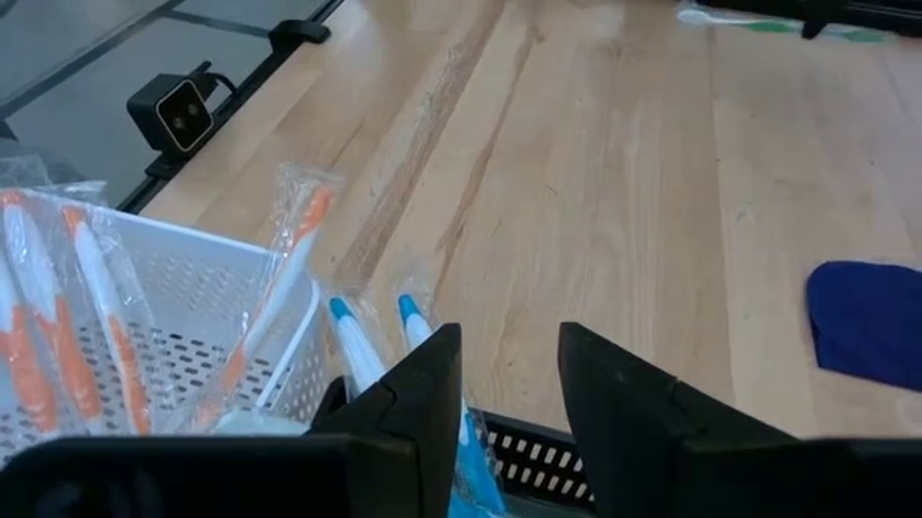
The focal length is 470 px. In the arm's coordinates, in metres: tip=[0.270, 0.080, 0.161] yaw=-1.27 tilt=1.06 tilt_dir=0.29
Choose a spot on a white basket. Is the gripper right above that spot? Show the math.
White basket: at (188, 288)
Spot straight below the gripper: (485, 476)
Error right in the picture ≈ -0.159 m
Error up in the picture ≈ 0.093 m
Picture right, in the arm's axes = (cos(yaw), sin(yaw)) = (cos(-1.27), sin(-1.27)) = (0.296, -0.955)
Picture up, in the arm's axes = (-sin(yaw), cos(yaw)) = (0.955, 0.296)
Move = error right × picture right + error up × picture up = -0.159 × (0.296, -0.955) + 0.093 × (0.955, 0.296) = (0.042, 0.179) m
Goal = tip + move = (0.270, 0.080) + (0.042, 0.179) = (0.312, 0.259) m
Length of the move = √(0.042² + 0.179²) = 0.184 m
Lined up (within 0.02 m)? 0.184 ≥ 0.02, so no
